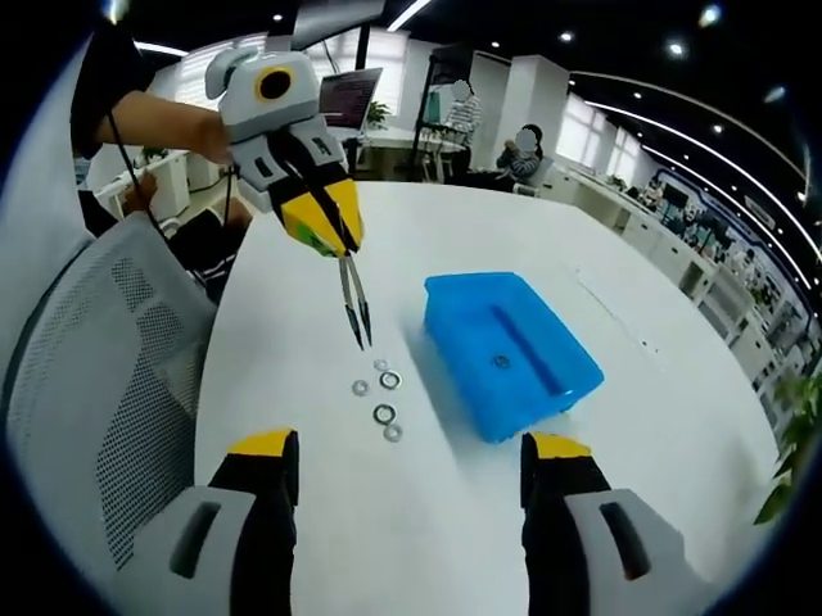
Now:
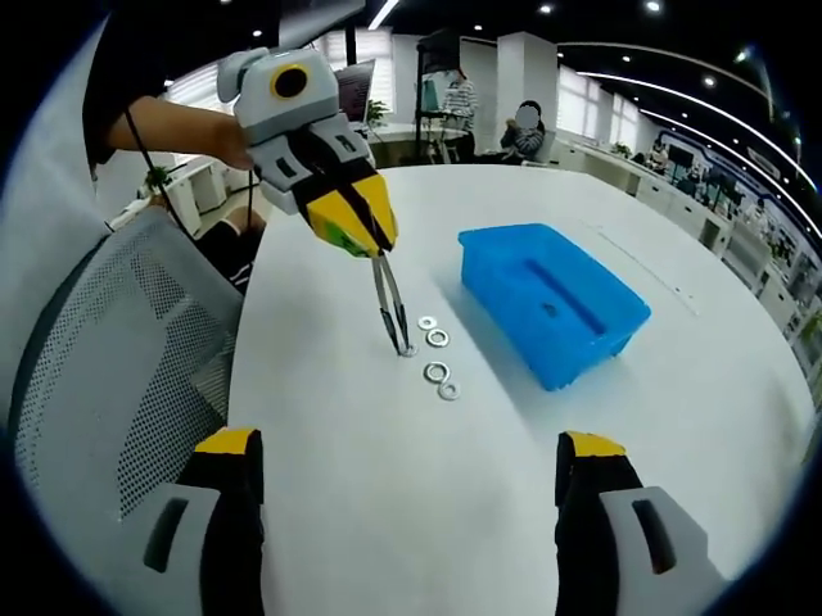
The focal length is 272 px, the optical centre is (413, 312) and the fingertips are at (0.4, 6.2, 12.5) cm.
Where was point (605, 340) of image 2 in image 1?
[553, 398]
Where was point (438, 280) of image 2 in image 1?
[402, 320]
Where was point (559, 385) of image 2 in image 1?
[499, 439]
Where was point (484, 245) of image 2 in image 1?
[450, 293]
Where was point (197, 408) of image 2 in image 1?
[169, 411]
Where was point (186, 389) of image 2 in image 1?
[160, 393]
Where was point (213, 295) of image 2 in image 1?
[187, 306]
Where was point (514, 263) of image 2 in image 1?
[477, 311]
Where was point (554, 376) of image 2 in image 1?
[495, 430]
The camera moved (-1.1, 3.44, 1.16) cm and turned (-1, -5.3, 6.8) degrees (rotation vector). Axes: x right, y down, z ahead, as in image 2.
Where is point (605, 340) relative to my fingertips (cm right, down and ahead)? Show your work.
Same point in image 1: (553, 398)
Lens distortion: too large to triangulate
Depth by eye ≈ 14.9 cm
Right of the camera ≈ 13.0 cm
Down from the camera ≈ 1.9 cm
From the fingertips = (right, down, depth) - fingertips = (13.0, 1.9, 14.9) - (0.4, 6.2, 12.5) = (12.6, -4.3, 2.4) cm
Between the fingers? no
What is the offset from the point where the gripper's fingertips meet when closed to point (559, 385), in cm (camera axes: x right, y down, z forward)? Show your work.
Same point in image 1: (499, 439)
Lens distortion: too large to triangulate
Depth by eye ≈ 17.3 cm
Right of the camera ≈ 10.7 cm
Down from the camera ≈ 5.3 cm
From the fingertips = (right, down, depth) - fingertips = (10.7, 5.3, 17.3) - (0.4, 6.2, 12.5) = (10.3, -0.9, 4.8) cm
Between the fingers? no
